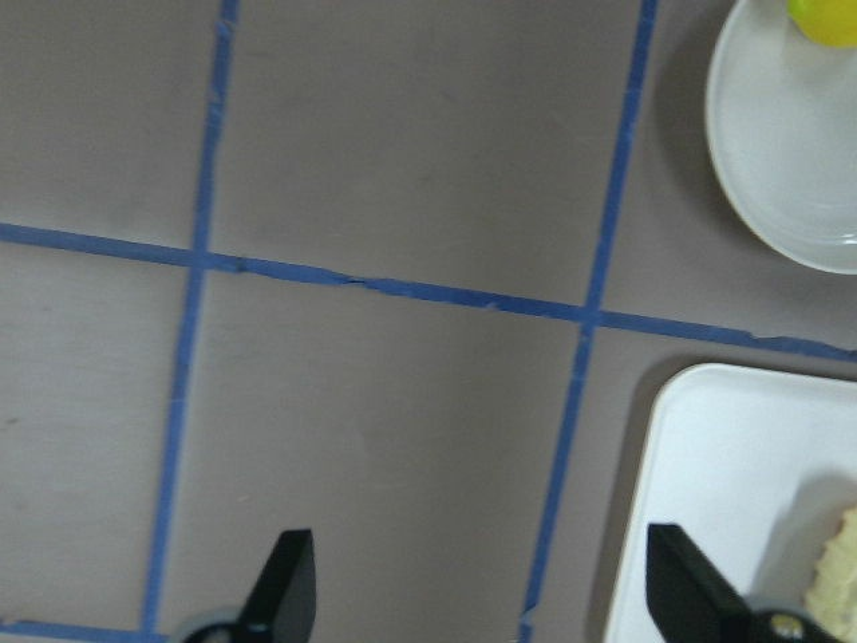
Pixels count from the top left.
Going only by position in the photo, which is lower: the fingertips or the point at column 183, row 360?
the fingertips
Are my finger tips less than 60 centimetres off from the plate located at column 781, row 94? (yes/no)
yes
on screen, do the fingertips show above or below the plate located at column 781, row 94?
below
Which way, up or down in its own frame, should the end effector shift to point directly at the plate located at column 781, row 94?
up
